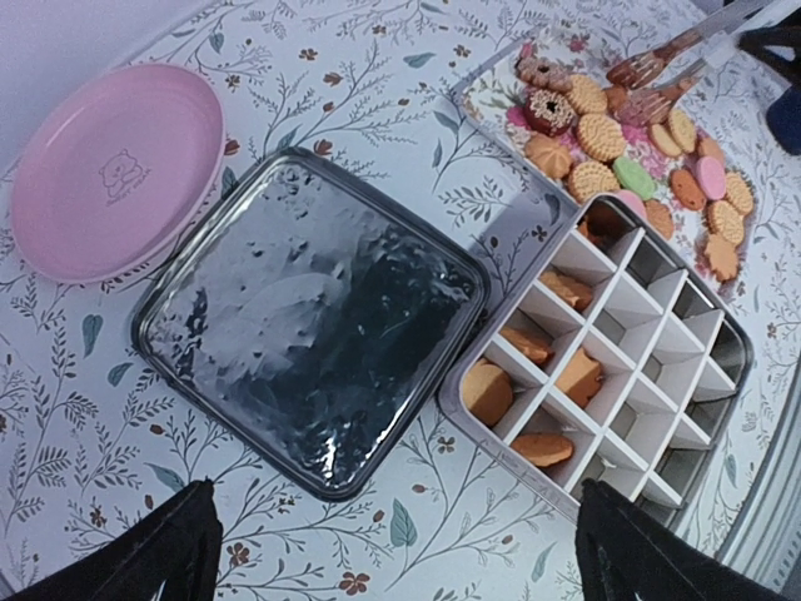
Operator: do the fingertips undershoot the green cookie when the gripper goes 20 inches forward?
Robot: No
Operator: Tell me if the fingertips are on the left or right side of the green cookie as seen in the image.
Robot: Left
